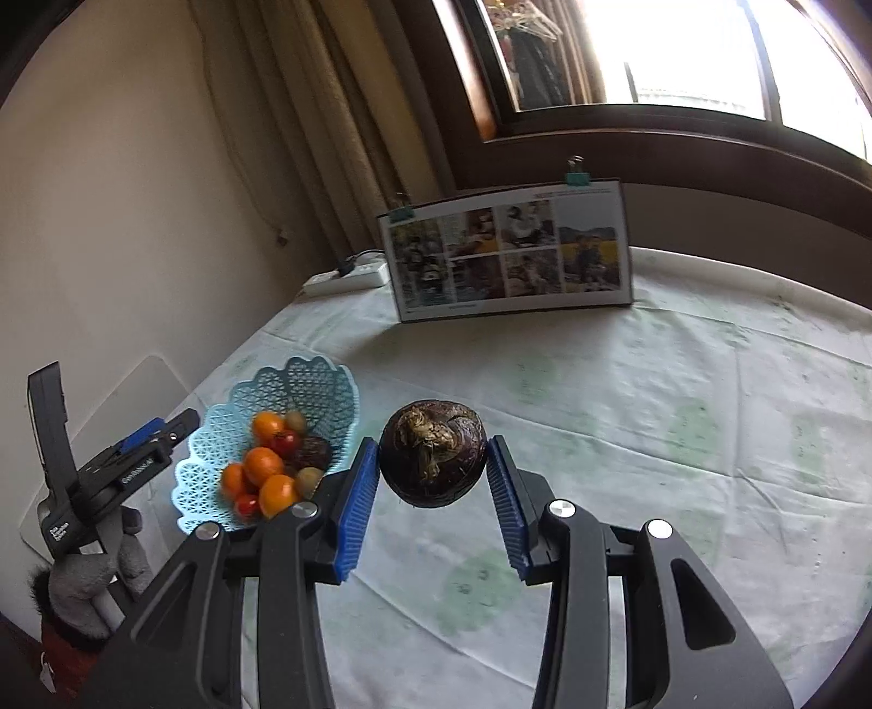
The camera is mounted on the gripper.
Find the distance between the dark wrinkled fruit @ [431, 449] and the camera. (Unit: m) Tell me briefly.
The z-distance from the camera to the dark wrinkled fruit @ [431, 449] is 0.108 m.

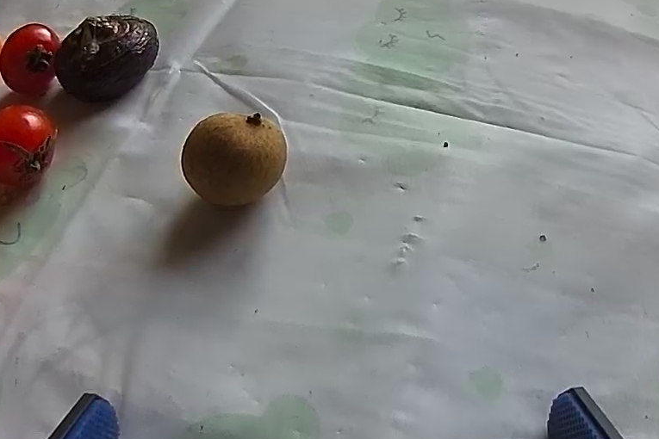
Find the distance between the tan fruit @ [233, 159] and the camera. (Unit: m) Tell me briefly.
The z-distance from the camera to the tan fruit @ [233, 159] is 0.134 m.

